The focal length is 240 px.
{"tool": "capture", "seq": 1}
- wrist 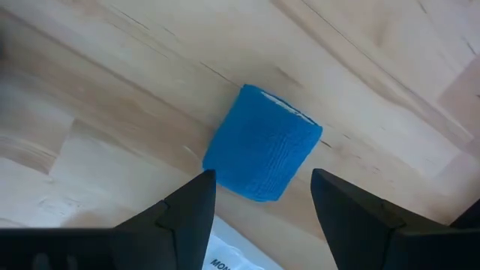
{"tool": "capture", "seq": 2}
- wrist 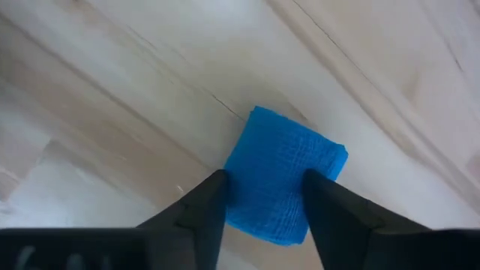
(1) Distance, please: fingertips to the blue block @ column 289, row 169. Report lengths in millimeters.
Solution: roughly 14 mm
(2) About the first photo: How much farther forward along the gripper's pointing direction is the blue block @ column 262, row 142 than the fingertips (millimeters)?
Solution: roughly 19 mm
